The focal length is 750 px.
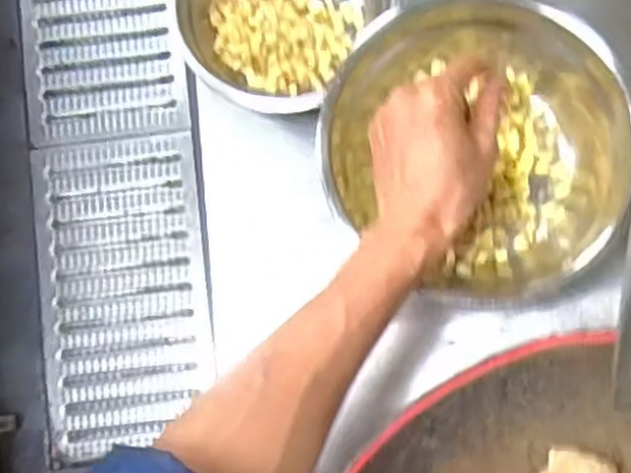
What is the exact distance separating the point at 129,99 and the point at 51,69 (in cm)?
14.5

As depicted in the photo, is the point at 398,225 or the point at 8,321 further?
the point at 8,321

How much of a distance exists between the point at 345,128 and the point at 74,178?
3.409 ft

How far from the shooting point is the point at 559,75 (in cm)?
58.8

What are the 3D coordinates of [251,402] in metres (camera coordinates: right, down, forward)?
(-0.028, 0.073, 0.336)

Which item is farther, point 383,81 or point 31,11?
point 31,11

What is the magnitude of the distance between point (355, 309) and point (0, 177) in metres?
1.183

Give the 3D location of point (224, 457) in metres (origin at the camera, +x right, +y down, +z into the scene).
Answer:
(-0.037, 0.091, 0.315)

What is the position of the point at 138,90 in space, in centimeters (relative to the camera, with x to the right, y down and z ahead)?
(-33.6, -28.0, 151.5)

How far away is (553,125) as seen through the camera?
0.548 metres

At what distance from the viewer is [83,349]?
4.574ft

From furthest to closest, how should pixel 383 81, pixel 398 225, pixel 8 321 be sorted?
pixel 8 321 > pixel 383 81 > pixel 398 225

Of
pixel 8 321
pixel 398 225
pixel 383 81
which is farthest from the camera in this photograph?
pixel 8 321

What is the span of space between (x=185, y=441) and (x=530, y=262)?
30.5 centimetres

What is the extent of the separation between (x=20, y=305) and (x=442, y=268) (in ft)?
3.402

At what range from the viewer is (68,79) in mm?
1500

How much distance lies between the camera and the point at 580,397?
44.4cm

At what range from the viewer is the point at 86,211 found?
144.2 centimetres

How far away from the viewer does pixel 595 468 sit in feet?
1.317

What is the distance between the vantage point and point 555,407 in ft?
1.459

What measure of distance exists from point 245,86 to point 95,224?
0.938 meters

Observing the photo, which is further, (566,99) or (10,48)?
(10,48)

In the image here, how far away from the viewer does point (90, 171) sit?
146.7 cm
